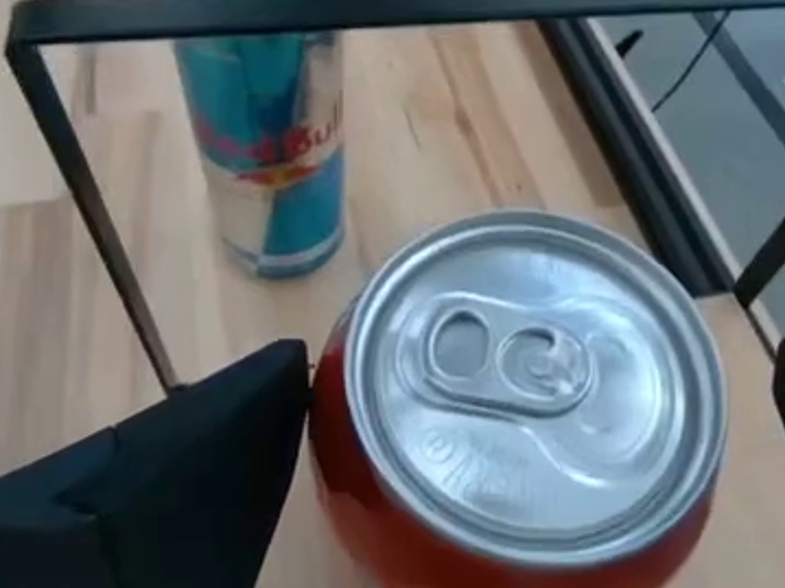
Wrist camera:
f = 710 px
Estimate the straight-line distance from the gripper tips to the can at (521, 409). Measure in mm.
14 millimeters
